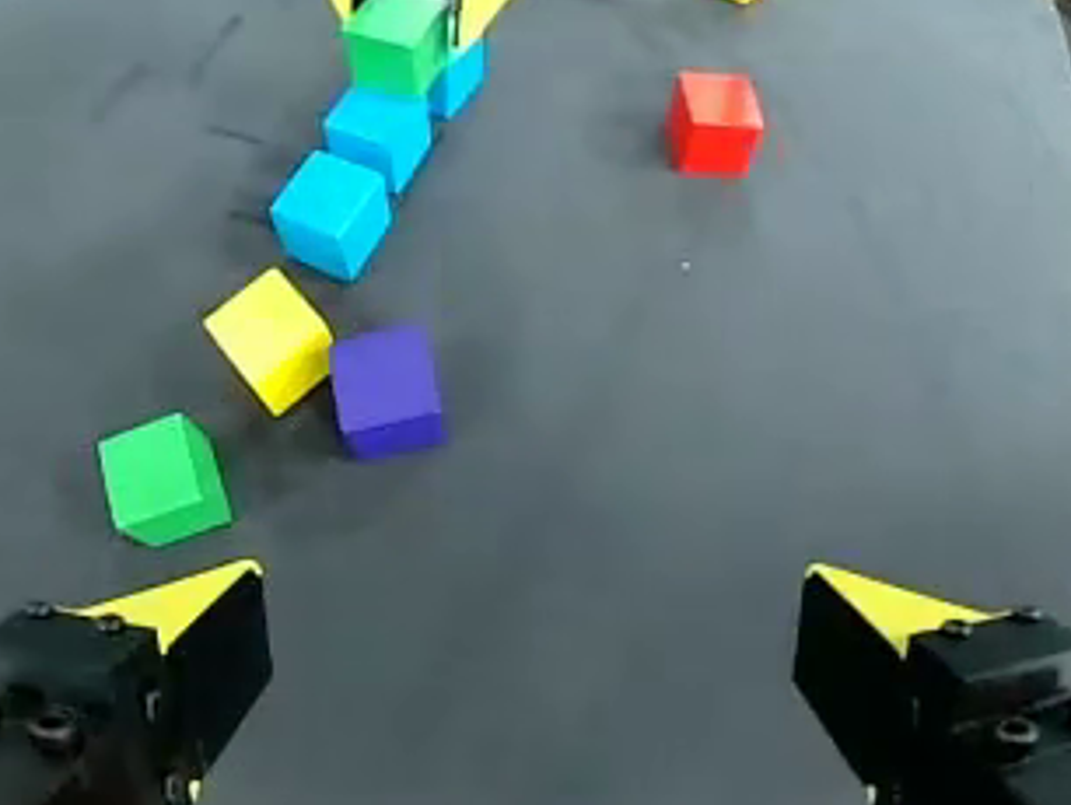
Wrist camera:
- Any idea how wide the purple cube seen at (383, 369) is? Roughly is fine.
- 3 centimeters.
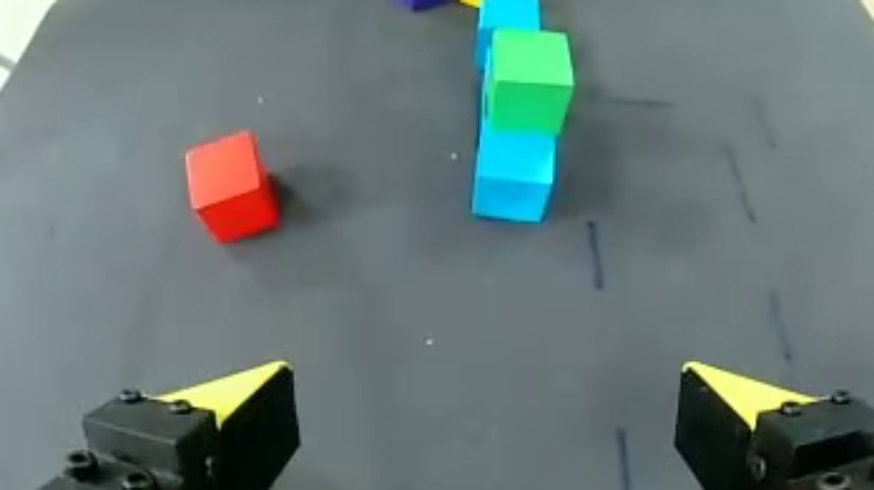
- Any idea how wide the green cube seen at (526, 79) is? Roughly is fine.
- 3 centimeters.
